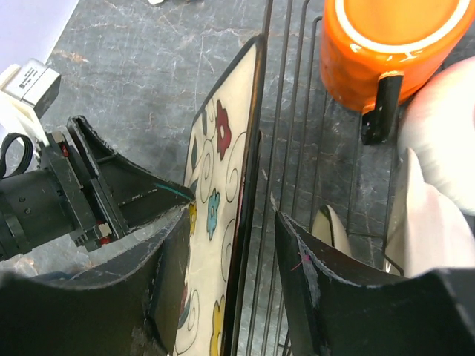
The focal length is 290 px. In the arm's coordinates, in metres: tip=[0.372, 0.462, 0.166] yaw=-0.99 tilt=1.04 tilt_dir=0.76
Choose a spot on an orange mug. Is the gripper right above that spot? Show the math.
Orange mug: pixel (383, 47)
Spot straight below the gripper: (277, 220)
Error right in the picture ≈ 0.083 m
Error up in the picture ≈ 0.097 m
Picture right, in the arm's axes = (cos(yaw), sin(yaw)) = (cos(-0.99), sin(-0.99)) = (0.549, -0.836)
Picture up, in the arm's axes = (-sin(yaw), cos(yaw)) = (0.836, 0.549)
Move = error right · picture right + error up · picture up = 0.083 · (0.549, -0.836) + 0.097 · (0.836, 0.549) = (0.127, -0.016) m
Goal = tip + move = (0.372, 0.462) + (0.127, -0.016) = (0.499, 0.446) m
Distance to move = √(0.127² + (-0.016)²) = 0.128 m
Lined up (within 0.02 m)? 0.128 ≥ 0.02, so no
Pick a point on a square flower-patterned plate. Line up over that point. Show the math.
Square flower-patterned plate: pixel (223, 150)
Spot straight below the gripper: (277, 220)
Error right in the picture ≈ -0.015 m
Error up in the picture ≈ 0.045 m
Picture right, in the arm's axes = (cos(yaw), sin(yaw)) = (cos(-0.99), sin(-0.99)) = (0.549, -0.836)
Picture up, in the arm's axes = (-sin(yaw), cos(yaw)) = (0.836, 0.549)
Move = error right · picture right + error up · picture up = -0.015 · (0.549, -0.836) + 0.045 · (0.836, 0.549) = (0.029, 0.037) m
Goal = tip + move = (0.372, 0.462) + (0.029, 0.037) = (0.401, 0.499) m
Distance to move = √(0.029² + 0.037²) = 0.047 m
Lined up already (within 0.02 m)? 0.047 ≥ 0.02, so no
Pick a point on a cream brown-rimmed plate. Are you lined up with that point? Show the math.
Cream brown-rimmed plate: pixel (429, 233)
Spot straight below the gripper: (277, 220)
Error right in the picture ≈ 0.084 m
Error up in the picture ≈ -0.006 m
Picture right, in the arm's axes = (cos(yaw), sin(yaw)) = (cos(-0.99), sin(-0.99)) = (0.549, -0.836)
Picture up, in the arm's axes = (-sin(yaw), cos(yaw)) = (0.836, 0.549)
Move = error right · picture right + error up · picture up = 0.084 · (0.549, -0.836) + (-0.006) · (0.836, 0.549) = (0.041, -0.074) m
Goal = tip + move = (0.372, 0.462) + (0.041, -0.074) = (0.413, 0.388) m
Distance to move = √(0.041² + (-0.074)²) = 0.085 m
Lined up (within 0.02 m)? 0.085 ≥ 0.02, so no
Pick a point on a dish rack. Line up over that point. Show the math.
Dish rack: pixel (320, 165)
Spot straight below the gripper: (277, 220)
Error right in the picture ≈ 0.043 m
Error up in the picture ≈ 0.052 m
Picture right, in the arm's axes = (cos(yaw), sin(yaw)) = (cos(-0.99), sin(-0.99)) = (0.549, -0.836)
Picture up, in the arm's axes = (-sin(yaw), cos(yaw)) = (0.836, 0.549)
Move = error right · picture right + error up · picture up = 0.043 · (0.549, -0.836) + 0.052 · (0.836, 0.549) = (0.067, -0.007) m
Goal = tip + move = (0.372, 0.462) + (0.067, -0.007) = (0.439, 0.455) m
Distance to move = √(0.067² + (-0.007)²) = 0.067 m
Lined up already (within 0.02 m)? 0.067 ≥ 0.02, so no
